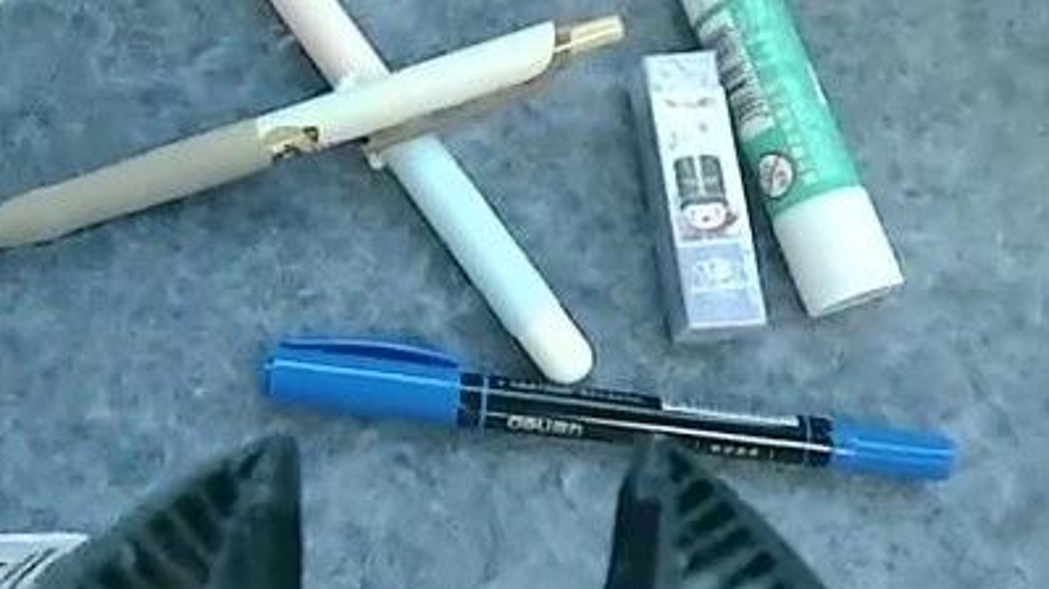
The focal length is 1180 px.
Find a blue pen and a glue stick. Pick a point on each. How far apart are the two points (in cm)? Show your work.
Blue pen: pixel (598, 411), depth ≈ 23.7 cm
Glue stick: pixel (797, 127), depth ≈ 24.6 cm
Difference in the image plane ≈ 7.2 cm
Depth difference = 24.6 - 23.7 = 0.9 cm
Distance = sqrt(difference in the image plane^2 + depth difference^2) = sqrt(7.2^2 + 0.9^2) = 7.3 cm
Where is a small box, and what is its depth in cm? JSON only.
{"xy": [698, 195], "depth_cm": 24.4}
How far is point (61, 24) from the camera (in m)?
0.267
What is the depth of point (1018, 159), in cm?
26.5
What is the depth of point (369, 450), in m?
0.244
